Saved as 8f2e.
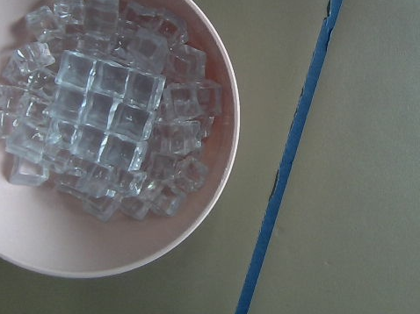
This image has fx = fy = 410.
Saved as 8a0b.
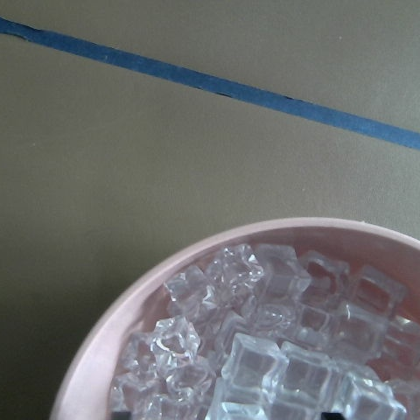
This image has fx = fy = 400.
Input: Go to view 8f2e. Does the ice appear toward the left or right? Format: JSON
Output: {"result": "left"}
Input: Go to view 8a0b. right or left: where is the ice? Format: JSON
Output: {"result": "right"}
